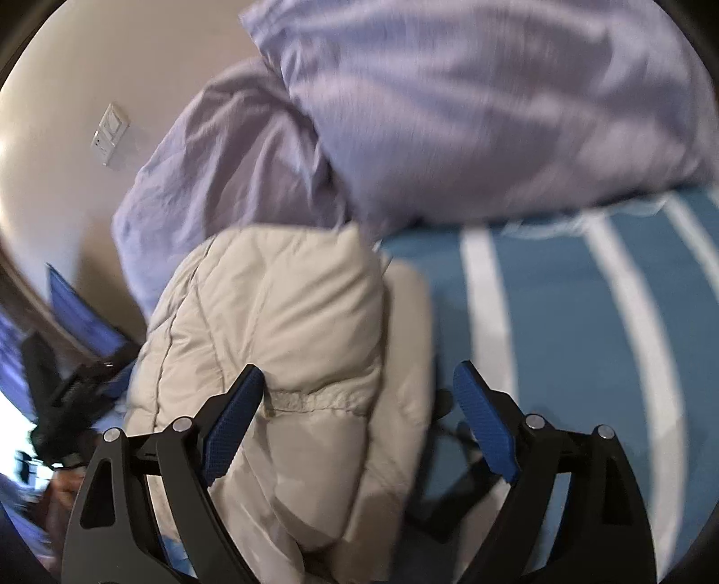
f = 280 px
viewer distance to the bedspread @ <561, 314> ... 7 in
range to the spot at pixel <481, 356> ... 7 in
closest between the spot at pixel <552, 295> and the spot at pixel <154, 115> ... The spot at pixel <552, 295>
